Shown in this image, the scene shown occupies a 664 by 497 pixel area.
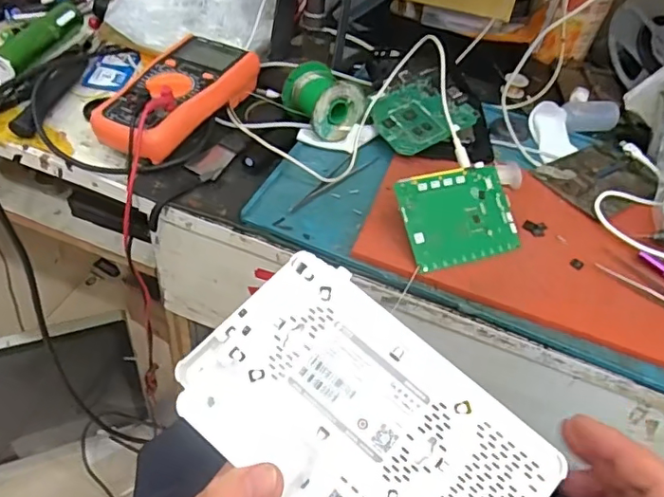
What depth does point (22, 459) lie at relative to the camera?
103.0 cm

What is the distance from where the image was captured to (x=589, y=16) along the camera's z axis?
2.464 feet

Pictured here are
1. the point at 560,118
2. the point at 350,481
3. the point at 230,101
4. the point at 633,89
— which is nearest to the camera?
the point at 350,481

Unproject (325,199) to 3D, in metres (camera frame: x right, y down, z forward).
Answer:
(-0.006, -0.046, 0.514)

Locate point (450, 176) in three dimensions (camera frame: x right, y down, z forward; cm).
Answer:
(10.5, -6.4, 49.1)

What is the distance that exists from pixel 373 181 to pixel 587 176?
0.225 m

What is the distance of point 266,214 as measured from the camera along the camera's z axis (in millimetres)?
488

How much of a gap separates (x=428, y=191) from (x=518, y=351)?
0.155 meters

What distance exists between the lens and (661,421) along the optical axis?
0.464 metres

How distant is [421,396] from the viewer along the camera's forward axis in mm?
264

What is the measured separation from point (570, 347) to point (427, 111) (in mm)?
284

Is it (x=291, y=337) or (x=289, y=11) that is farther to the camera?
(x=289, y=11)

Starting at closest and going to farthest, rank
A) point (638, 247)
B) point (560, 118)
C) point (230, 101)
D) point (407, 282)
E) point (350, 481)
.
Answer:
point (350, 481), point (407, 282), point (638, 247), point (230, 101), point (560, 118)

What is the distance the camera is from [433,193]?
1.572 feet

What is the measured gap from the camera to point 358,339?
273 millimetres

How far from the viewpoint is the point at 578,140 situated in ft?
2.100

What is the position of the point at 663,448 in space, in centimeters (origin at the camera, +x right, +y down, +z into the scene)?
(29.3, 17.7, 48.6)

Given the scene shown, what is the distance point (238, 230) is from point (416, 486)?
296 mm

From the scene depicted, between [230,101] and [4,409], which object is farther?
[4,409]

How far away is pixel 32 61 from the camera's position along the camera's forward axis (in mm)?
613

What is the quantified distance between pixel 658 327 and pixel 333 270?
320 mm

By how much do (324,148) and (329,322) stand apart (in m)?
0.323

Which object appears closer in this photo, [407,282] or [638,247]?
[407,282]
